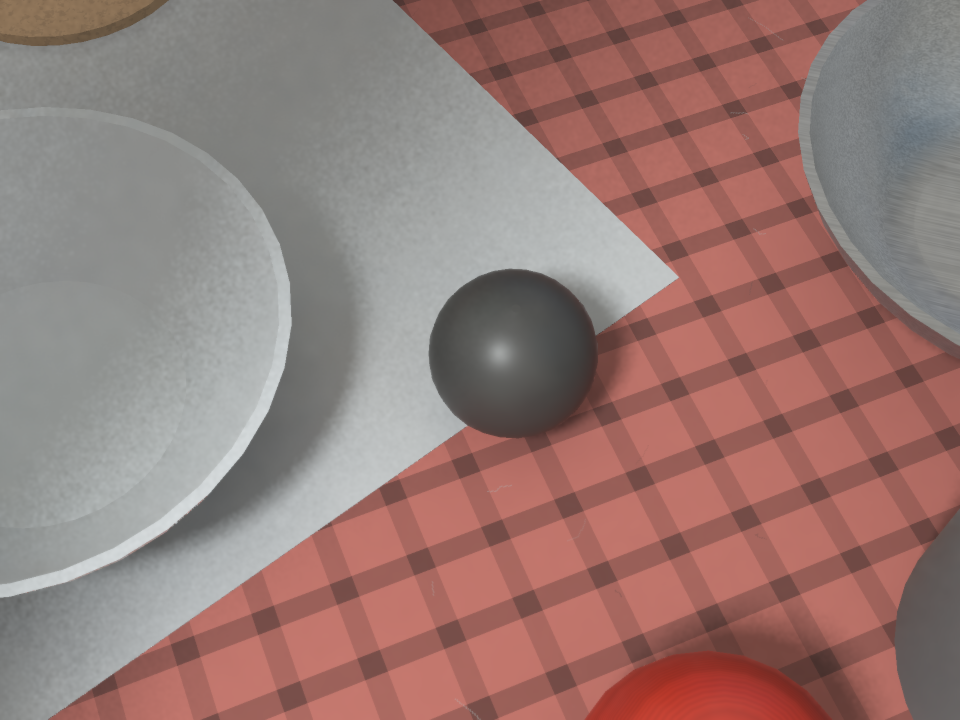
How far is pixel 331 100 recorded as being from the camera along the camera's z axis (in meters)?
0.403

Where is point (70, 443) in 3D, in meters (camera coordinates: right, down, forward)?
(-0.105, 0.021, 0.339)

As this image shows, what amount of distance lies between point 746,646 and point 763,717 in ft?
0.207

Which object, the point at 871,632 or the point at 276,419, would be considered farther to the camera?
the point at 276,419

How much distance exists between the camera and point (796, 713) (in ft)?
0.853

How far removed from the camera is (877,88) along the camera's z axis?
1.248ft

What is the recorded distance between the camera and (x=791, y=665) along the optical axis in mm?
317

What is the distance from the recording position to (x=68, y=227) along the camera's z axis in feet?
1.186

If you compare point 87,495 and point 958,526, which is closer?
point 958,526

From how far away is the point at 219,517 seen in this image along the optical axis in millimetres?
334

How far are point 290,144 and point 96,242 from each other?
0.218 ft

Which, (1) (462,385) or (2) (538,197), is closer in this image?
(1) (462,385)

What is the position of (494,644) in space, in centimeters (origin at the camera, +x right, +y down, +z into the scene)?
(0.4, 6.9, 31.9)

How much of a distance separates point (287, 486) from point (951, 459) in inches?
6.79

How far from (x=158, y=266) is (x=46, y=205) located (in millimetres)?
35

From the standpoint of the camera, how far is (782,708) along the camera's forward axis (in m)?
0.260

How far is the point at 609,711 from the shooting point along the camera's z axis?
0.879ft
